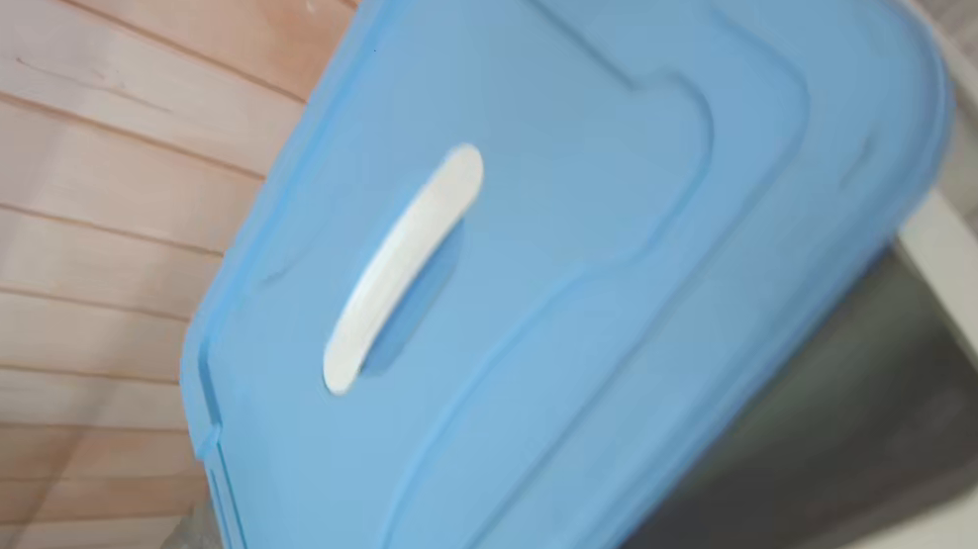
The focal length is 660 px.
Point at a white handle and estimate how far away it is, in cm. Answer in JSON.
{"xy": [449, 192], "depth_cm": 25.8}
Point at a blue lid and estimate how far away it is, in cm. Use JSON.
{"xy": [622, 137], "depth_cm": 21.5}
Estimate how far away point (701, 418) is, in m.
0.182
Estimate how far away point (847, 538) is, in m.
0.170
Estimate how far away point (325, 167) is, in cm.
32.5
